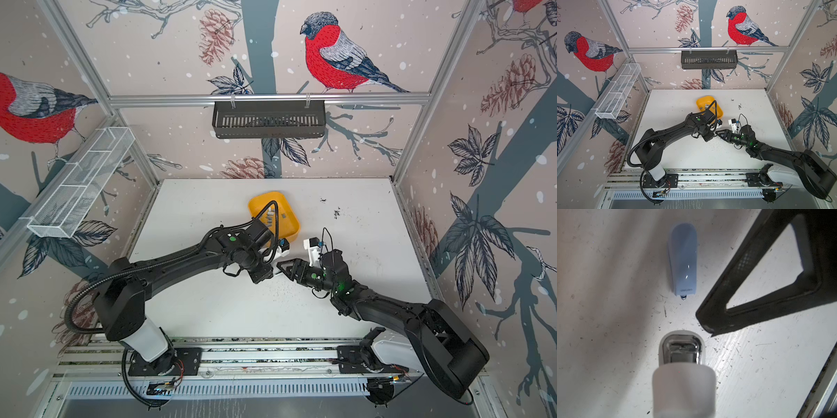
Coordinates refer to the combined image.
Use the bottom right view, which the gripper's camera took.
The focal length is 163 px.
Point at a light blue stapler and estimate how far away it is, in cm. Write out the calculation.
Position in the image: (682, 261)
Edge pixels: (669, 260), (696, 260)
Span in pixels = 696 - 669 = 27 px
Physical span ~ 2.5 cm
Distance = focal length * physical span / span in pixels = 163 * 2.5 / 27 = 15.1 cm
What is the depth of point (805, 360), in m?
0.204
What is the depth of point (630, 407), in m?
0.182
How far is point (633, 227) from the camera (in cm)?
16.8
